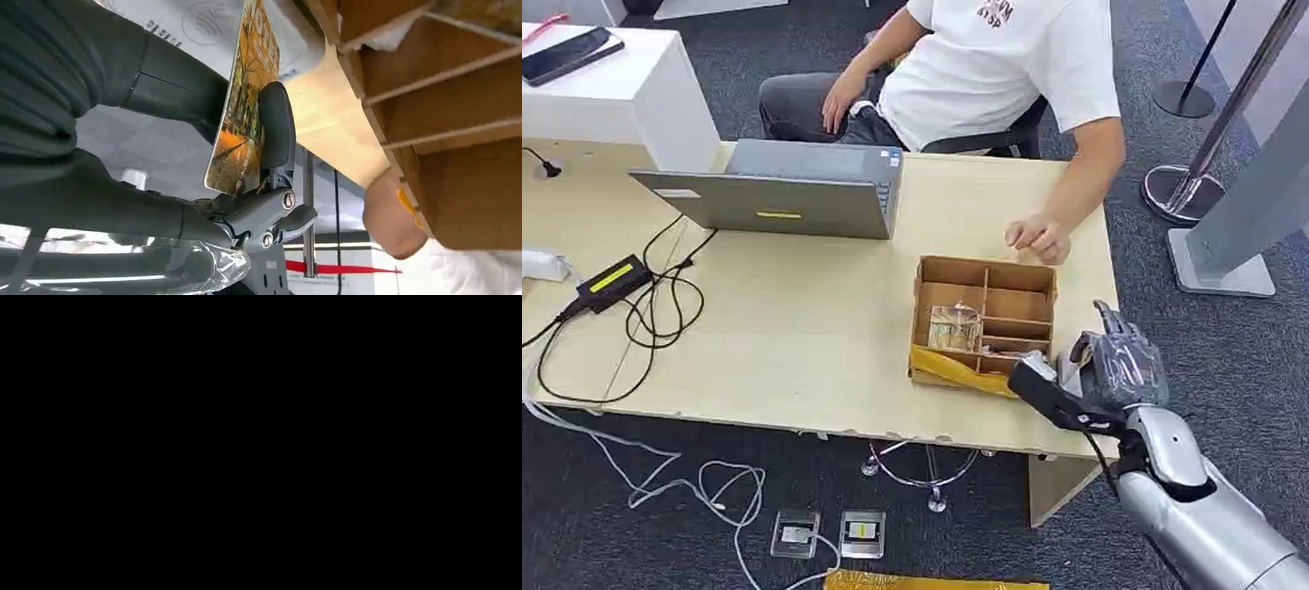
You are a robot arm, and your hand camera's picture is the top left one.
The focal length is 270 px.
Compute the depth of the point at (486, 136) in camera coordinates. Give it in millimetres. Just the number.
162

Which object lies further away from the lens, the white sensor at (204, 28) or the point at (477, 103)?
white sensor at (204, 28)

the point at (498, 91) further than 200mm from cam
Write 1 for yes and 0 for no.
0

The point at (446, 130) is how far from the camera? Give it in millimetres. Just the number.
115

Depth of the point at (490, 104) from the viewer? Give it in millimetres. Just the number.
109

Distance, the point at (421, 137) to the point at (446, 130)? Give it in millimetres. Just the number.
10

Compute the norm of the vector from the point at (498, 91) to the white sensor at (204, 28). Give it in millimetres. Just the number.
156

